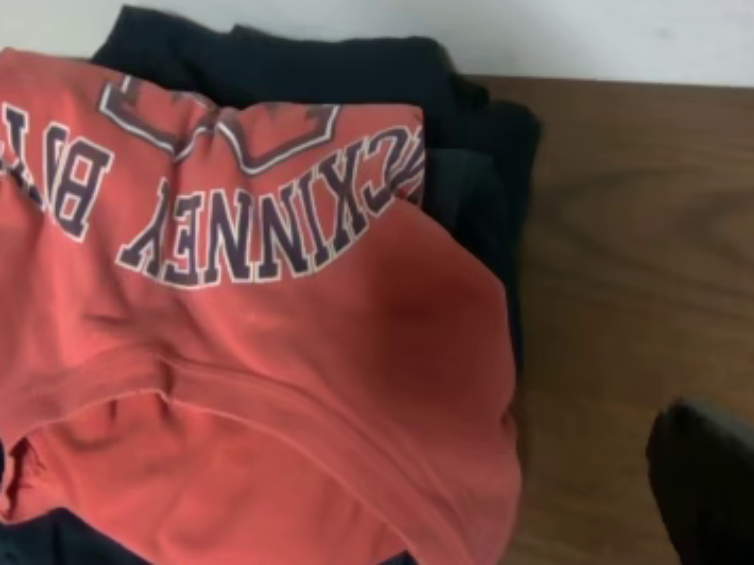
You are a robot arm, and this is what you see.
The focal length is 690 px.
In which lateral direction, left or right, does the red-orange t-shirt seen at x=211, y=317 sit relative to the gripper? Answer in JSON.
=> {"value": "left"}
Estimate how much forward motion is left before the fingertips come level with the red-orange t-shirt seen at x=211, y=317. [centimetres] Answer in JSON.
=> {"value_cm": 17.7}
